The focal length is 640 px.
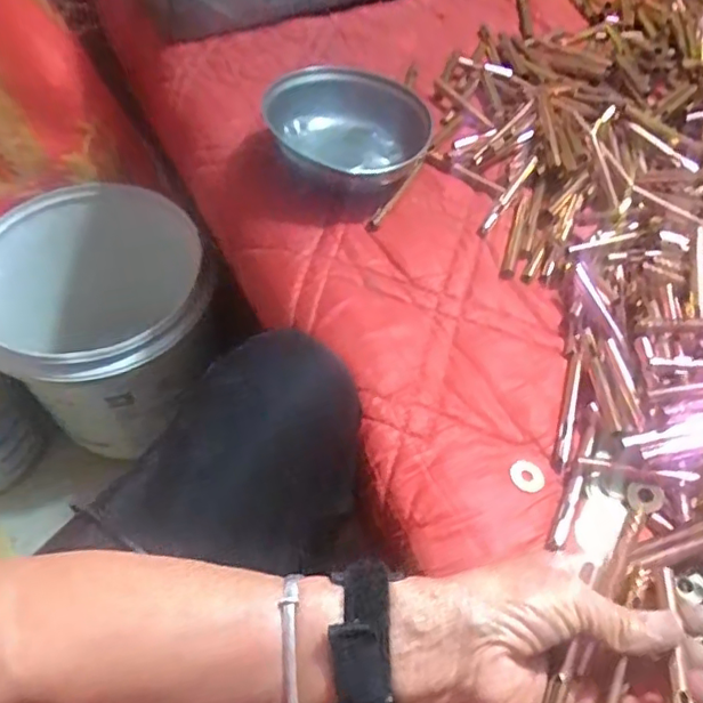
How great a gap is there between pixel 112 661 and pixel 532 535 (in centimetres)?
23.8

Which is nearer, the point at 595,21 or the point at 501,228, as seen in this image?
the point at 501,228

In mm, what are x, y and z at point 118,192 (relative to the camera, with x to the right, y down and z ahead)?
(-301, -205, 830)

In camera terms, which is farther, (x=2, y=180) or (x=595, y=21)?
(x=2, y=180)

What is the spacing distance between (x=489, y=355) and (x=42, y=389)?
0.518 metres

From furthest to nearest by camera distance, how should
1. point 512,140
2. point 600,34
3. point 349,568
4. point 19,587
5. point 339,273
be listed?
1. point 600,34
2. point 512,140
3. point 339,273
4. point 349,568
5. point 19,587

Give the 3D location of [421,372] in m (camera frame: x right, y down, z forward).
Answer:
(0.049, 0.015, 0.450)

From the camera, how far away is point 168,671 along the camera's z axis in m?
0.282

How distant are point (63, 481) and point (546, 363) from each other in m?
0.712

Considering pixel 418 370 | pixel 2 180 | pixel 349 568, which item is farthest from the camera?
pixel 2 180

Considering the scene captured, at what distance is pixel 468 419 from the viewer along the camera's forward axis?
43.0 cm

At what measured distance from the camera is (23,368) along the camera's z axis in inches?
27.11

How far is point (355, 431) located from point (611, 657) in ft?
0.603

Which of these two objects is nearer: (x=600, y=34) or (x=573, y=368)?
(x=573, y=368)

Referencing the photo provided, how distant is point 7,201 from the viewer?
2.621 ft

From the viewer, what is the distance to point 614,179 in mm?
538

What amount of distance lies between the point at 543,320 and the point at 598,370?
62 millimetres

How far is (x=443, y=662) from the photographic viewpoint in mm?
291

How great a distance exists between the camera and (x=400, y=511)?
0.396 meters

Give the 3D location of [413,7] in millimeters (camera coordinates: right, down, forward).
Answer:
(69, -382, 716)

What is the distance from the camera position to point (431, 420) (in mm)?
427

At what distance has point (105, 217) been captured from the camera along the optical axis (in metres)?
0.850

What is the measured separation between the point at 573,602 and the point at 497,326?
0.228m
